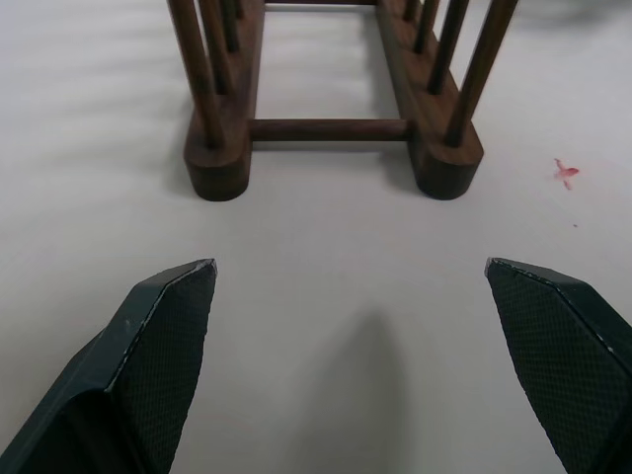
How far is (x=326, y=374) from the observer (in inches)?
4.59

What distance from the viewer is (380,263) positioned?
14.1cm

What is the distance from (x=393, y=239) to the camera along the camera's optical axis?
14.8 cm

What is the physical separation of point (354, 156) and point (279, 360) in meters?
0.101

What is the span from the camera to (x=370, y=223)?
6.01 inches

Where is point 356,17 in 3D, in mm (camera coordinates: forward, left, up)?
(266, -28, 153)

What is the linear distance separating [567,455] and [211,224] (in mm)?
127

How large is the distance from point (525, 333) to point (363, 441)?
53mm

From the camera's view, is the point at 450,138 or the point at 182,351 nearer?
the point at 182,351

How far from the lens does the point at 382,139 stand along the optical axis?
17.8 cm

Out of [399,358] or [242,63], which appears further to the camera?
[242,63]

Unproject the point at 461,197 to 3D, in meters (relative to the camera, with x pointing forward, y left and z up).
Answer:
(0.164, -0.061, 0.018)

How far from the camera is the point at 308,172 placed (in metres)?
0.171

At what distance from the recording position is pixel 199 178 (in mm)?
153

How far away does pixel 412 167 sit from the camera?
175mm

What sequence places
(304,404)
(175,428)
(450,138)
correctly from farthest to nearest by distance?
(450,138) > (304,404) > (175,428)

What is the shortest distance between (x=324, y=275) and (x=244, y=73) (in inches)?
4.42

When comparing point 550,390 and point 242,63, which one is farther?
point 242,63

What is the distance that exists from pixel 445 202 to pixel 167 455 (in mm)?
134

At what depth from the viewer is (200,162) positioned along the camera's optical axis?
0.149 meters

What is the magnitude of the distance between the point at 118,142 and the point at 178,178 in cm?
4.0

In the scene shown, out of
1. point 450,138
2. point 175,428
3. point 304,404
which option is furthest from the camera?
point 450,138

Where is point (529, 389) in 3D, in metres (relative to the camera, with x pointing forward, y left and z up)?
(0.082, -0.045, -0.032)
